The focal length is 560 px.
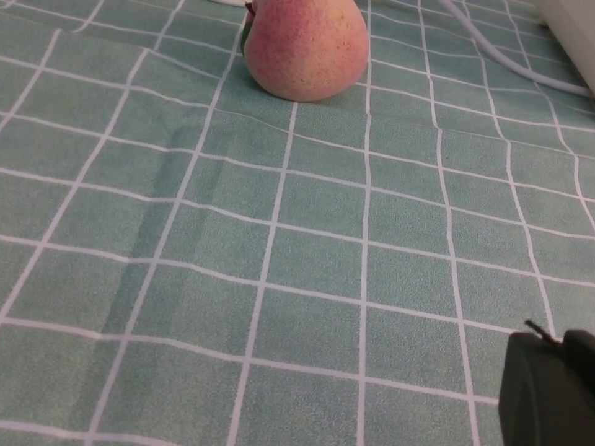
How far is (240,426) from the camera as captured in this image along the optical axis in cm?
20.1

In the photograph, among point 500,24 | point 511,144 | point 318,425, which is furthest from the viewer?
point 500,24

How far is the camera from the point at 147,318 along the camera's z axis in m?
0.222

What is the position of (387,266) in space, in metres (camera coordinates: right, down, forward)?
(0.045, 0.021, 0.276)

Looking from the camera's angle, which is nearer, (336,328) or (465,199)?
(336,328)

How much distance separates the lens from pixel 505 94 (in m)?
0.431

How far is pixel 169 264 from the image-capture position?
0.242 m

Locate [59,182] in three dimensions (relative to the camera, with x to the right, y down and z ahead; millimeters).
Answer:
(-105, -18, 258)

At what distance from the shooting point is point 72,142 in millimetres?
277

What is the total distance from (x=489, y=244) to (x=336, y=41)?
142 mm

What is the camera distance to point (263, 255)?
25.9 cm

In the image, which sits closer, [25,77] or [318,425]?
[318,425]

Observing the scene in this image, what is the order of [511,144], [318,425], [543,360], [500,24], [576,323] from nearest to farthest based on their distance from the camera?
[543,360]
[318,425]
[576,323]
[511,144]
[500,24]

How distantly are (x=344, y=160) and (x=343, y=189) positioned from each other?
0.027m

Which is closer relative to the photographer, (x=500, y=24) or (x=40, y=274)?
(x=40, y=274)

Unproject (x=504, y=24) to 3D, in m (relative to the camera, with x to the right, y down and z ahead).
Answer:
(0.196, -0.188, 0.522)

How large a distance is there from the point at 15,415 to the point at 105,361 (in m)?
0.032

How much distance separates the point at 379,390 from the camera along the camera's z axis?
226 mm

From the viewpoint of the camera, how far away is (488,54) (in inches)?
18.20

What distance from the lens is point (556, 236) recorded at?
1.038 feet

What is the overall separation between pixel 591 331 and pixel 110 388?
8.64 inches

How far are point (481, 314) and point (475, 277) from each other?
0.024 m

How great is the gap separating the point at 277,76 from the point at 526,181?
168mm
